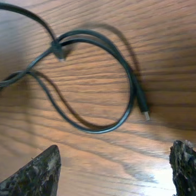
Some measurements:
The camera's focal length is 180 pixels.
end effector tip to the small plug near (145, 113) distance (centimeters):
6.4
